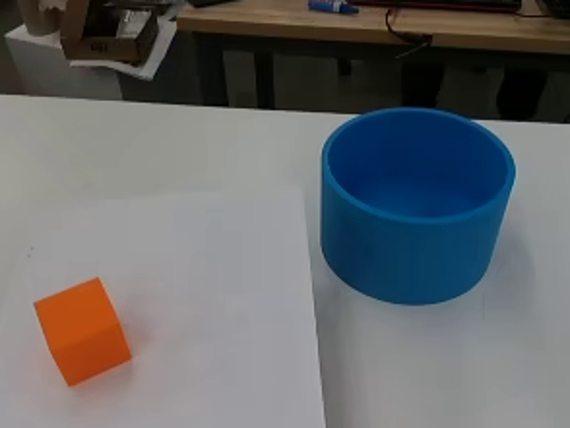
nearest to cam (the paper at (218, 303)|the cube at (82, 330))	The cube.
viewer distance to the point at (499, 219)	49.6 centimeters.
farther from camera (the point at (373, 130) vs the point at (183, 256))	The point at (373, 130).
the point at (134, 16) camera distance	156.8 centimeters.
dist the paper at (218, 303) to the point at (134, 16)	134.7 centimeters.
